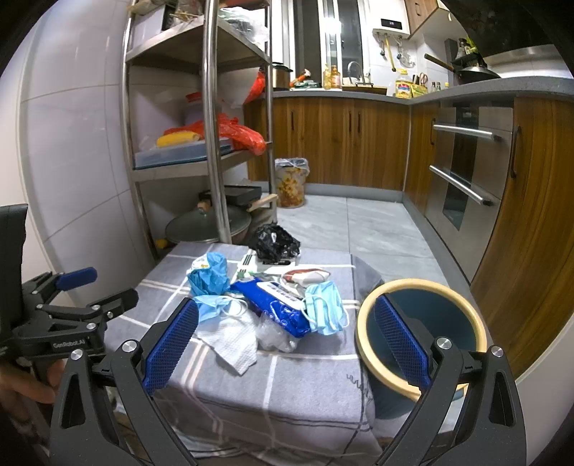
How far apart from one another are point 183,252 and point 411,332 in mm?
615

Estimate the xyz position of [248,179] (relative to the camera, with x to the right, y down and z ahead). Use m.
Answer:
(-0.320, -0.467, 1.738)

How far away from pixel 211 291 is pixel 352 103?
4.812 ft

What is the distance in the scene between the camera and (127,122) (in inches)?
19.93

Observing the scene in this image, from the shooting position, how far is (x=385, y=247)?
3.321ft

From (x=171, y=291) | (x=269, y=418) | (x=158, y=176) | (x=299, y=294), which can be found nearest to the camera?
(x=269, y=418)

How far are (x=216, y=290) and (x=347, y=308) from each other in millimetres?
253

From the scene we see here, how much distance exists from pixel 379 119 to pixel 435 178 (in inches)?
25.37

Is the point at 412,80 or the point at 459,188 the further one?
the point at 412,80

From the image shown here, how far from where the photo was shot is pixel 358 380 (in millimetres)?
263

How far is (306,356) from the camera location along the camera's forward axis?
311 mm

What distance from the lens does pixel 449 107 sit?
66.1cm

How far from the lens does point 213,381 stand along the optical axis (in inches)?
10.44

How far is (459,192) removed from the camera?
26.65 inches

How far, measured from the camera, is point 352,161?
1478 millimetres

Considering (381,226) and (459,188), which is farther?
(381,226)

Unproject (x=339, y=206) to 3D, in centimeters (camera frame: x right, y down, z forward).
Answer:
(35.7, -21.1, 148.9)
